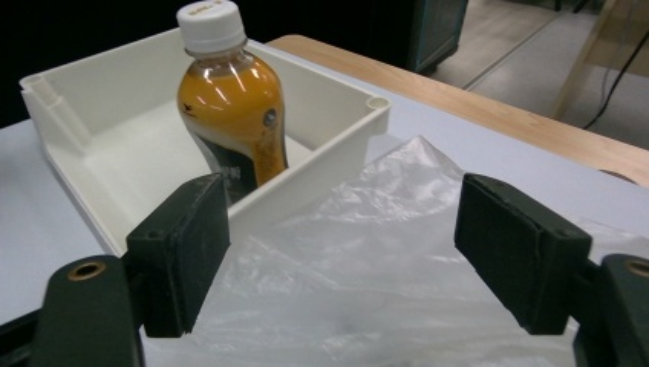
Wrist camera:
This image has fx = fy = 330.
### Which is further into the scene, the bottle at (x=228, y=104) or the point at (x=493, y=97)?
the point at (x=493, y=97)

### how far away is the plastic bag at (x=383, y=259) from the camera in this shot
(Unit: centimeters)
24.4 cm

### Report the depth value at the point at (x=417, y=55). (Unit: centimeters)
155.7 cm

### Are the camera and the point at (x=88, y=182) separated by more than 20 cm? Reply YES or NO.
YES

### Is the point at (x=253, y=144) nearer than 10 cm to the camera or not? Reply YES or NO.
NO

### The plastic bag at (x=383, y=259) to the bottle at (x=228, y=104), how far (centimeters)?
15.2 cm

